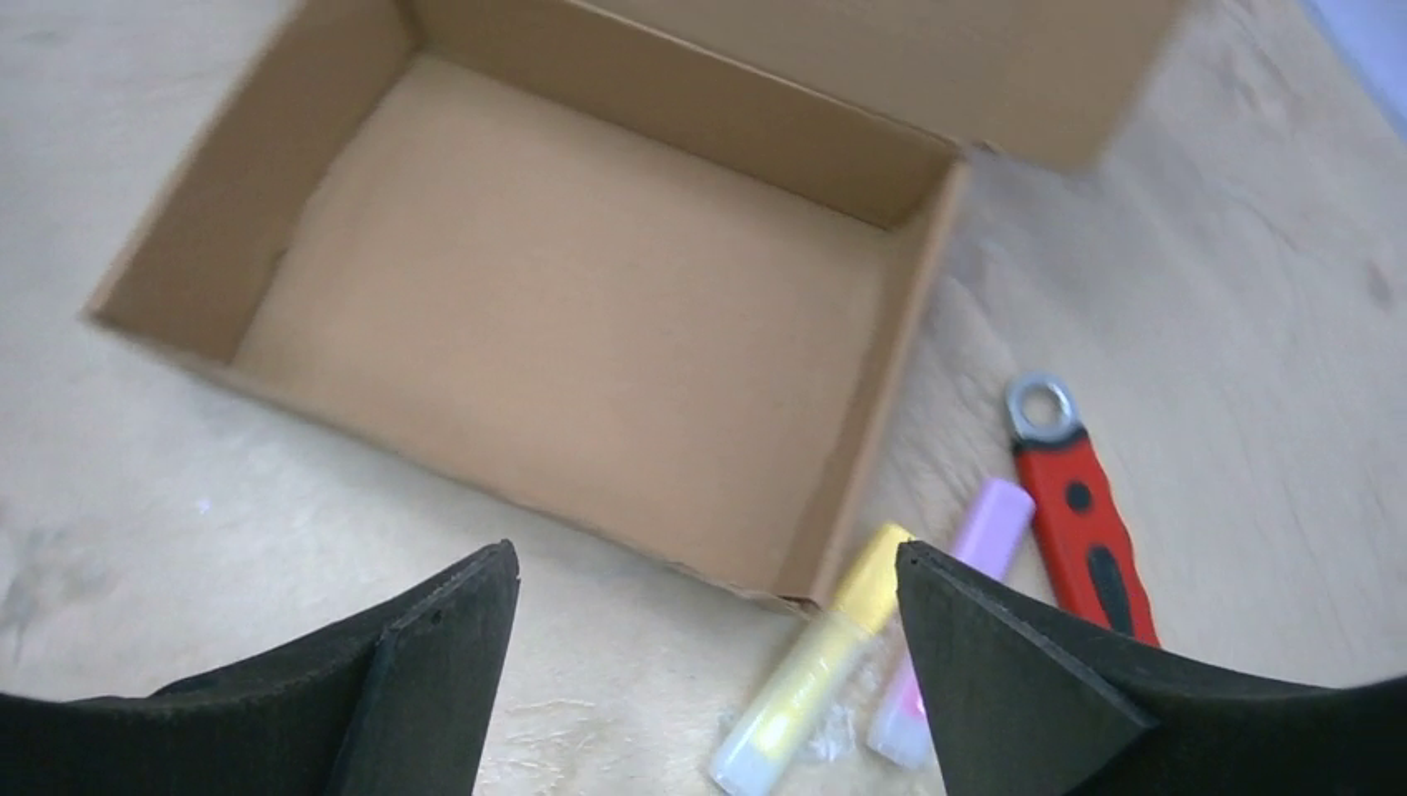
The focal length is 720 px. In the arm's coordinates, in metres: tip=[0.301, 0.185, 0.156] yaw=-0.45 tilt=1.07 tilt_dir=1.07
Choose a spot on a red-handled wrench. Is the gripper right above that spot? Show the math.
Red-handled wrench: at (1082, 534)
Where the gripper would land: (680, 558)
Offset right in the image ≈ 0.167 m
Offset up in the image ≈ 0.012 m
Image right, in the arm's axes = (cos(yaw), sin(yaw)) = (cos(-0.45), sin(-0.45)) = (0.900, -0.435)
Image up, in the arm's axes = (-sin(yaw), cos(yaw)) = (0.435, 0.900)
Move = offset right × image right + offset up × image up = 0.167 × (0.900, -0.435) + 0.012 × (0.435, 0.900) = (0.156, -0.062) m
Target = tip + move = (0.301, 0.185) + (0.156, -0.062) = (0.457, 0.123) m
Length of the move = √(0.156² + (-0.062)²) = 0.168 m
Lined up (within 0.02 m)? 0.168 ≥ 0.02, so no
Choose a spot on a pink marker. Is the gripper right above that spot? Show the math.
Pink marker: at (999, 514)
Where the gripper would land: (680, 558)
Offset right in the image ≈ 0.131 m
Offset up in the image ≈ 0.020 m
Image right, in the arm's axes = (cos(yaw), sin(yaw)) = (cos(-0.45), sin(-0.45)) = (0.900, -0.435)
Image up, in the arm's axes = (-sin(yaw), cos(yaw)) = (0.435, 0.900)
Move = offset right × image right + offset up × image up = 0.131 × (0.900, -0.435) + 0.020 × (0.435, 0.900) = (0.127, -0.039) m
Target = tip + move = (0.301, 0.185) + (0.127, -0.039) = (0.428, 0.146) m
Length of the move = √(0.127² + (-0.039)²) = 0.133 m
Lined up (within 0.02 m)? 0.133 ≥ 0.02, so no
